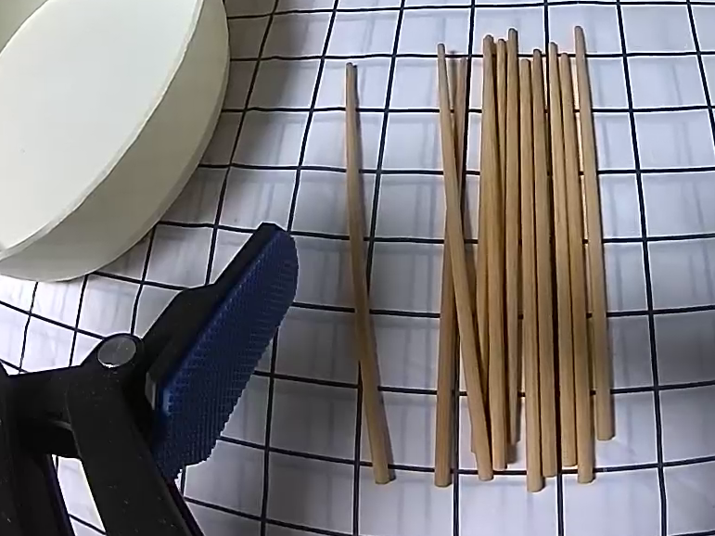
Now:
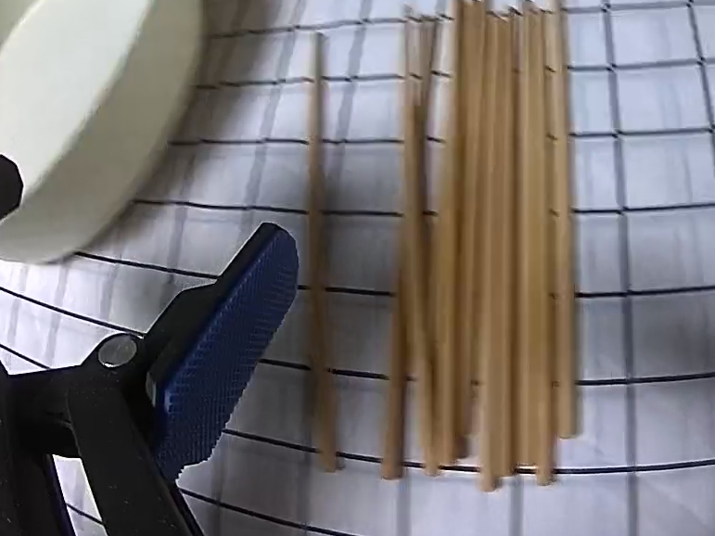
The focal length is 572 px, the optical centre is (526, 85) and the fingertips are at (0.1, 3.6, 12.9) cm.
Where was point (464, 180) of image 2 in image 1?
[503, 210]
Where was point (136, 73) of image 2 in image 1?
[179, 98]
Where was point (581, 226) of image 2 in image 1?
[608, 253]
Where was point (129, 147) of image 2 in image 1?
[162, 170]
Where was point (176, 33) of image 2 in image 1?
[210, 56]
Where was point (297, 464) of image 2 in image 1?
[348, 477]
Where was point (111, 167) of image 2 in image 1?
[142, 189]
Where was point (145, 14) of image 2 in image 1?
[190, 39]
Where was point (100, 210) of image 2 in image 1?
[126, 232]
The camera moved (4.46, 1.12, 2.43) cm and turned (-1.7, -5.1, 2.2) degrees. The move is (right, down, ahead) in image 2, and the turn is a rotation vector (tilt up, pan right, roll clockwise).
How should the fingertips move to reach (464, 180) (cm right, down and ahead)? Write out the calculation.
Match in image 1: (503, 210)
Lens distortion: small
With the camera's turn undone = (503, 210) rotated by (1.7, 5.1, -2.2) degrees = (558, 192)
Disparity in x = 558 - 464 = 94 px
Pixels from centre = 558 - 526 = 32 px
Depth = (focal length * move right - pixels from centre * move ahead) / disparity = (572 * 4.46 - 32 * 2.43) / 94 = (2551.12 - 77.76) / 94 = 2473.36 / 94 = 26.3 cm
Right of the camera = (x - centre x) * depth / focal length = (464 - 526) * 26.3 / 572 = -2.9 cm
Down from the camera = (y - centre y) * depth / focal length = (180 - 85) * 26.3 / 572 = 4.4 cm
From the fingertips = (right, down, depth) - fingertips = (-2.9, 4.4, 26.3) - (0.1, 3.6, 12.9) = (-3.0, 0.8, 13.4) cm
Between the fingers? no
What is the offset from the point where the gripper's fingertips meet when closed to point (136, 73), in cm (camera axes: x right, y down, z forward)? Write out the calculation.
Match in image 1: (179, 98)
Lens distortion: too large to triangulate
Depth: about 23.9 cm
Right of the camera: about -19.6 cm
Down from the camera: about -0.6 cm
From the fingertips = (right, down, depth) - fingertips = (-19.6, -0.6, 23.9) - (0.1, 3.6, 12.9) = (-19.7, -4.2, 11.0) cm
Between the fingers? no
